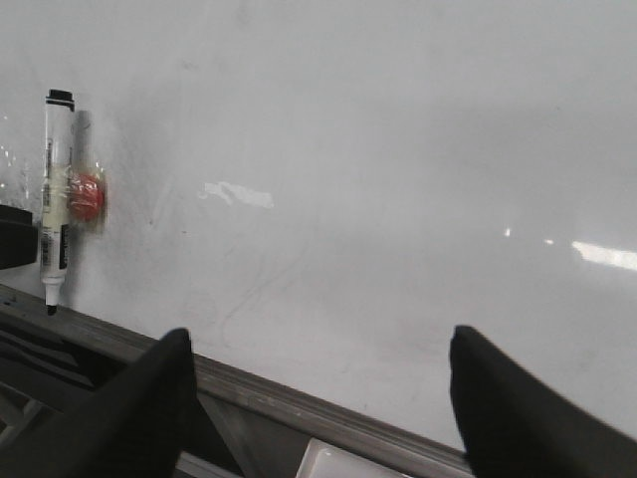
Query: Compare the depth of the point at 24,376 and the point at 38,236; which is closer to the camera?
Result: The point at 38,236
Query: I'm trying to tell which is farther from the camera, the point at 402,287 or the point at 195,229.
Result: The point at 195,229
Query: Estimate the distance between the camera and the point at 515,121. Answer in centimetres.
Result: 21.2 cm
